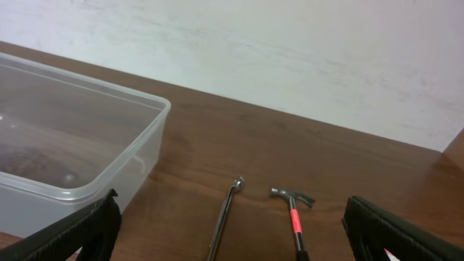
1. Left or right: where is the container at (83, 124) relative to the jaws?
My answer: left.
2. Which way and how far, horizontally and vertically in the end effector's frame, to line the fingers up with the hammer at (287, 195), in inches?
Aligning the claw with the hammer at (287, 195) in the tool frame takes 3.3 in right and 6.5 in down.
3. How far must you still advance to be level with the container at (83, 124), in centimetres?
About 24.4 cm, forward only.
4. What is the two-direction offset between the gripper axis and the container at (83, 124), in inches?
Move the gripper 8.6 in left and 2.6 in down.
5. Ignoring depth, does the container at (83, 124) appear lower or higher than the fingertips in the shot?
The container at (83, 124) is higher in the shot.
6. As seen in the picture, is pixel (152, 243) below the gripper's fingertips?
Yes.
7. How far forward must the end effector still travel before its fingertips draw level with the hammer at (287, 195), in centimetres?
Looks like 20.8 cm.
